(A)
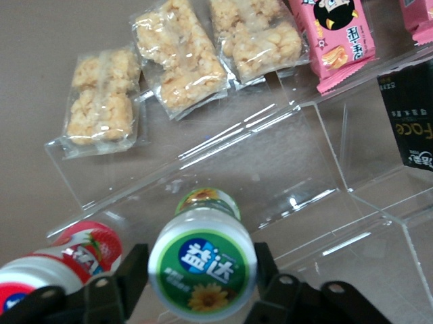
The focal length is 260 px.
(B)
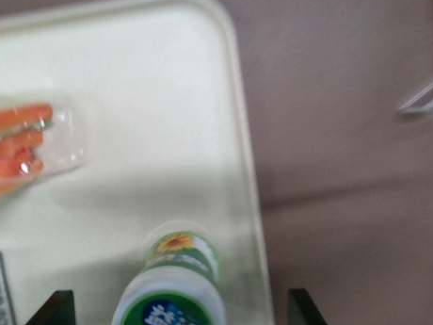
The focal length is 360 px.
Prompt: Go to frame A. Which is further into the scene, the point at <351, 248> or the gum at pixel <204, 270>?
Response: Seen from the camera, of the point at <351, 248> and the gum at pixel <204, 270> the further one is the point at <351, 248>.

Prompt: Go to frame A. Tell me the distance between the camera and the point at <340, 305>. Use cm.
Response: The range from the camera to the point at <340, 305> is 8.8 centimeters.

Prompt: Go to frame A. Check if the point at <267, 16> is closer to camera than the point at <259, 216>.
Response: yes

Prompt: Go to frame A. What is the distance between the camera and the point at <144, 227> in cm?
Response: The point at <144, 227> sits 29.5 centimeters from the camera.

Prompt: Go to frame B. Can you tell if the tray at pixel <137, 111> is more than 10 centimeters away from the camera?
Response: yes

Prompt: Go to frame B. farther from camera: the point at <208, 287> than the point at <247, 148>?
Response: no

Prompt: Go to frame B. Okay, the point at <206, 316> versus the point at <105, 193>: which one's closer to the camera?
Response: Weighing the point at <206, 316> against the point at <105, 193> for camera distance, the nearer is the point at <206, 316>.

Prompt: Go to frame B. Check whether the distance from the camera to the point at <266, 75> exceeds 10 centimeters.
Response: yes

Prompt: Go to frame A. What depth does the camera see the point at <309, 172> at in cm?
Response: The camera sees the point at <309, 172> at a depth of 28.9 centimeters.

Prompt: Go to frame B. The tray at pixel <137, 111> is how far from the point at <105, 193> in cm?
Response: The distance separating the point at <105, 193> and the tray at pixel <137, 111> is roughly 6.0 centimeters.

